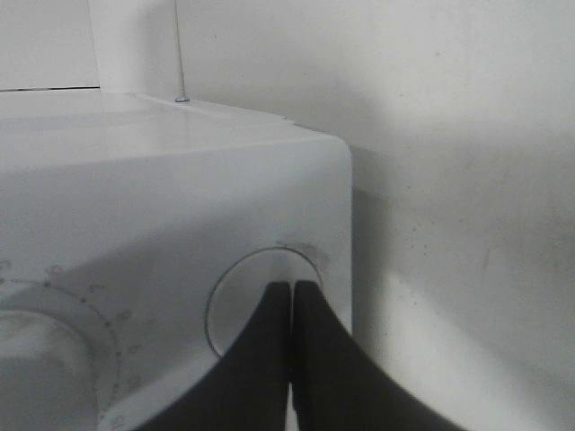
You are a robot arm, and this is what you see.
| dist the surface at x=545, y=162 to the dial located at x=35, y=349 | 11 cm |
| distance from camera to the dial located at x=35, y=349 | 8 cm |
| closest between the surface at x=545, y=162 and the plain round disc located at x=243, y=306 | The surface at x=545, y=162 |
